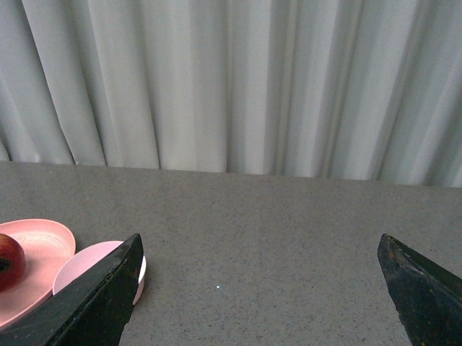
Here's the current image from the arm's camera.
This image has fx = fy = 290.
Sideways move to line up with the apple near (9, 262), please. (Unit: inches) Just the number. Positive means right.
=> -12.6
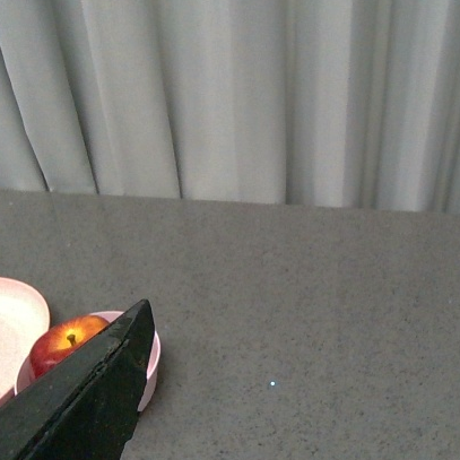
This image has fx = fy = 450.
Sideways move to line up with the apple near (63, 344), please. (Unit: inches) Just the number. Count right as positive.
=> -7.6
